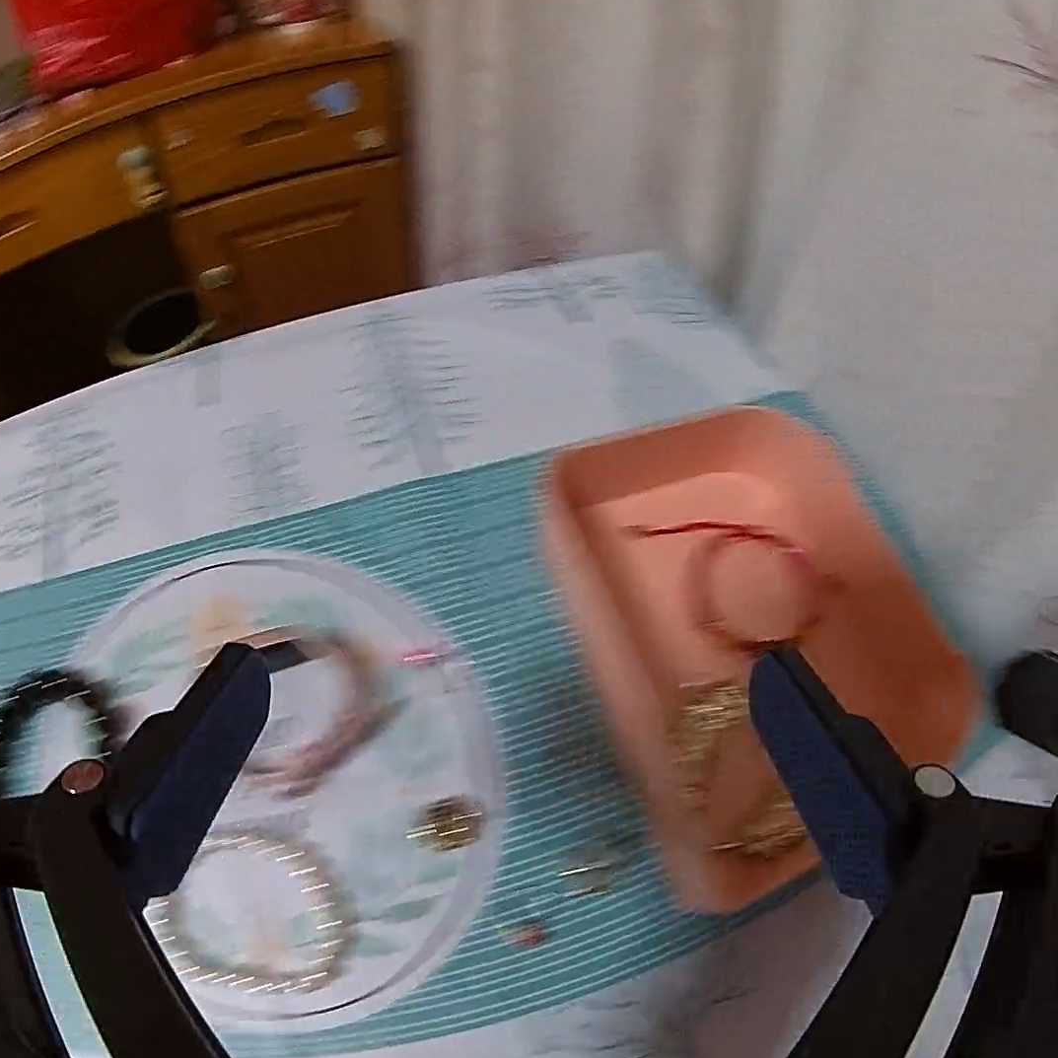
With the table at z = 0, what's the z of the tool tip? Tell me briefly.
To bring its tips level with the table, the hand must descend 10.5 cm.
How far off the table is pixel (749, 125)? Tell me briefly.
Relative to the table, the height of pixel (749, 125) is 11.1 cm.
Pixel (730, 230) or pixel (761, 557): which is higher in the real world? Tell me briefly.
The one that's higher is pixel (730, 230).
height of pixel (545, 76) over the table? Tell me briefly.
Relative to the table, the height of pixel (545, 76) is 8.3 cm.
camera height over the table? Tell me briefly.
The lens's height over the table is 23.1 cm.
